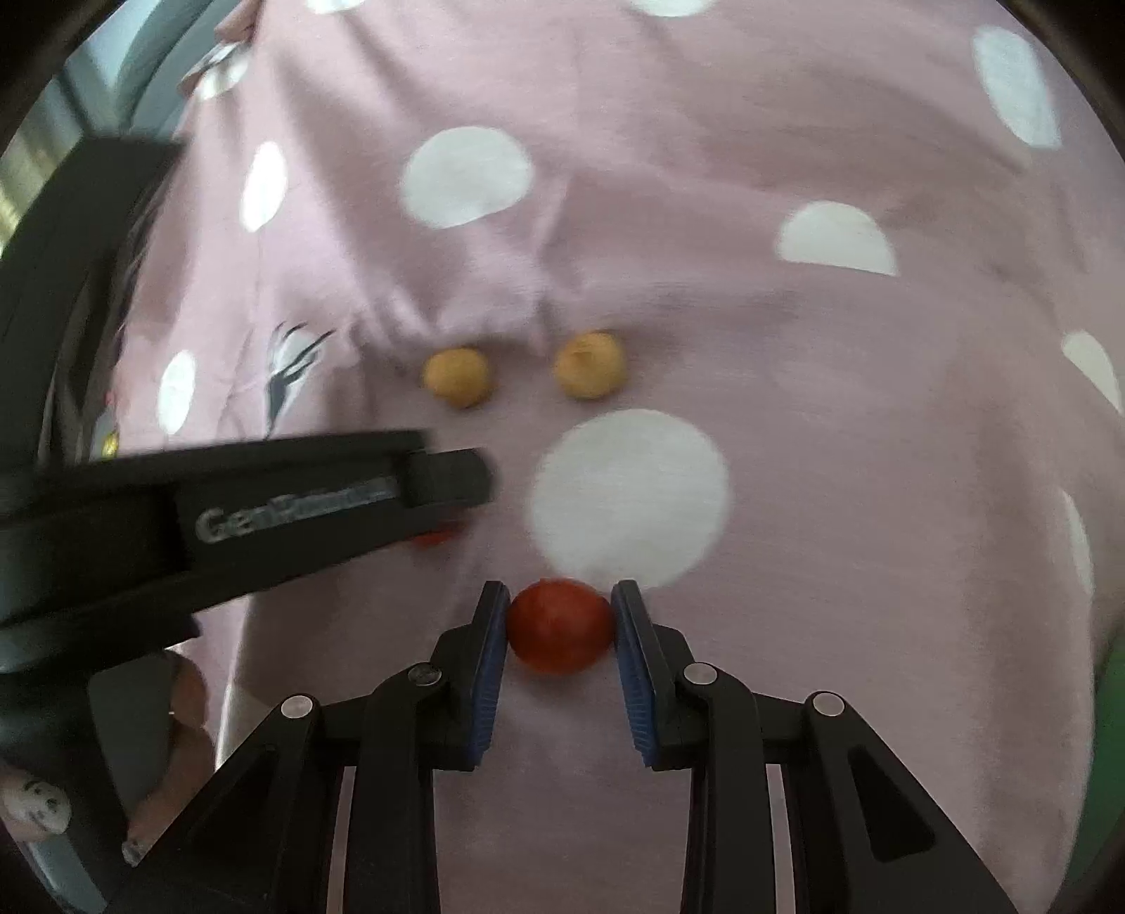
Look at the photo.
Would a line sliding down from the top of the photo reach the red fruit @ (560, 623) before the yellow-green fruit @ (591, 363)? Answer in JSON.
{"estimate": "no"}
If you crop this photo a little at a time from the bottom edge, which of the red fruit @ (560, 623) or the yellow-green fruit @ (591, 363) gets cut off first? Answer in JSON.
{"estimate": "the red fruit"}
